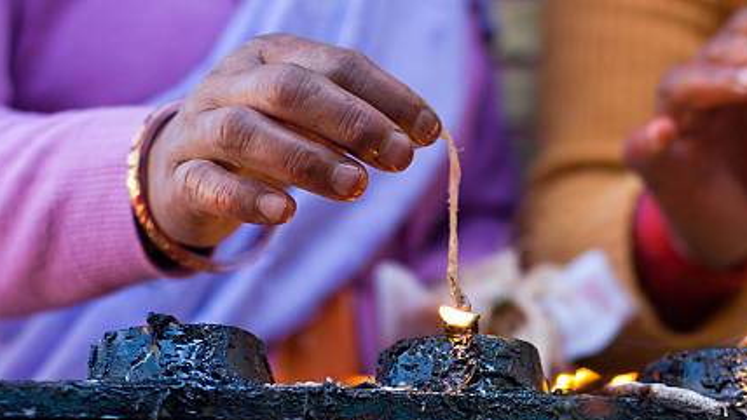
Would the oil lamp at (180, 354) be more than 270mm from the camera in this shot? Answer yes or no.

yes

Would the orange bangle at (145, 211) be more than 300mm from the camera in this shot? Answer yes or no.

yes

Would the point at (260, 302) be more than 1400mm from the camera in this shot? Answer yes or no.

no

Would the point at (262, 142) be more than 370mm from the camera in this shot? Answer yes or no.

yes

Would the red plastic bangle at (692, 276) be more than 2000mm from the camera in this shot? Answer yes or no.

no

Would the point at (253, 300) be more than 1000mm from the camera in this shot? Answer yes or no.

no

